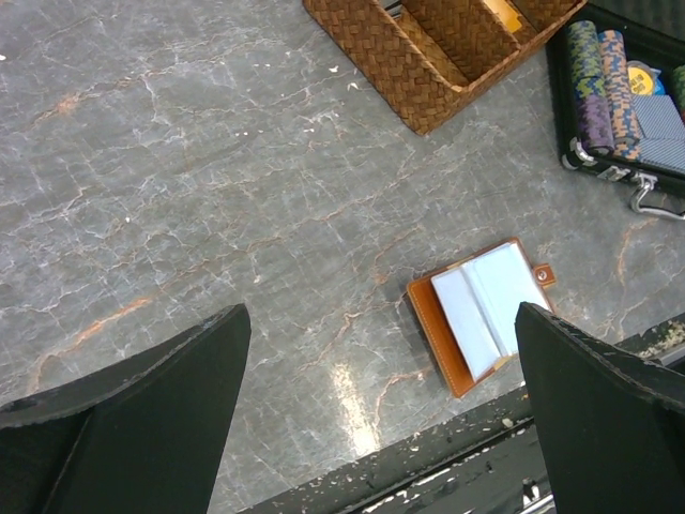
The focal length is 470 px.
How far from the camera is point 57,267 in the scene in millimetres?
348

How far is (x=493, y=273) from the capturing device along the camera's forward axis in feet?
1.413

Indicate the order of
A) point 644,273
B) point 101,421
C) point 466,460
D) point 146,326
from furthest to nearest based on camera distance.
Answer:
point 644,273, point 466,460, point 146,326, point 101,421

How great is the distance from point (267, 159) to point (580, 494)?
0.367m

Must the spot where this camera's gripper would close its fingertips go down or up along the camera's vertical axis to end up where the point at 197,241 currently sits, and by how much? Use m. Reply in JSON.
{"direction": "up", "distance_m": 0.031}

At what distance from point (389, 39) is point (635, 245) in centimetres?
37.0

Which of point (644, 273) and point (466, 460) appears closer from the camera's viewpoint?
point (466, 460)

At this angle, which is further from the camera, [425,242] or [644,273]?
[644,273]

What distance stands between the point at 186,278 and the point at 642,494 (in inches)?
13.47

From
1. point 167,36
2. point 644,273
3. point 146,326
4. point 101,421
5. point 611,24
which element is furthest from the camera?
point 611,24

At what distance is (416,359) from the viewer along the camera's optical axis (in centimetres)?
40.1

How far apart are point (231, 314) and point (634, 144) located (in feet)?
1.753

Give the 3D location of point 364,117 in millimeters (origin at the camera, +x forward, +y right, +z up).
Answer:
(457, 23, 138)

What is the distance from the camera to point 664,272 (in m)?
0.517

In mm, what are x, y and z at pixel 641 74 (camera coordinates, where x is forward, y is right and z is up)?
(561, 387, 237)

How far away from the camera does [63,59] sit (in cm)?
39.2

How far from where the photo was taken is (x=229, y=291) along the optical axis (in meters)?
0.375

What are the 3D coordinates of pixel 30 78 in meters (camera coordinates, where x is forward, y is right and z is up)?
(0.380, -0.238, 0.137)

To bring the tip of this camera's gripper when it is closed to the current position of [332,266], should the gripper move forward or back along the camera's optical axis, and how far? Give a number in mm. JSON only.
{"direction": "forward", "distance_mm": 256}

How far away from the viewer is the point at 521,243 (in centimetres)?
46.9

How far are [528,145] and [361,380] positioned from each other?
0.328 metres

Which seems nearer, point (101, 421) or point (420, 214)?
point (101, 421)

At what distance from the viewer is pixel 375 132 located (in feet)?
1.495

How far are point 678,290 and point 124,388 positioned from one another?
616 mm

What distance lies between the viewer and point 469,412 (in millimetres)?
404

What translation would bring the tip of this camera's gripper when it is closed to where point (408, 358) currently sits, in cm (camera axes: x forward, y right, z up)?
(25.1, 4.5, -6.9)

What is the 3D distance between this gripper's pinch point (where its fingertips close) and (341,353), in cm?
24.5
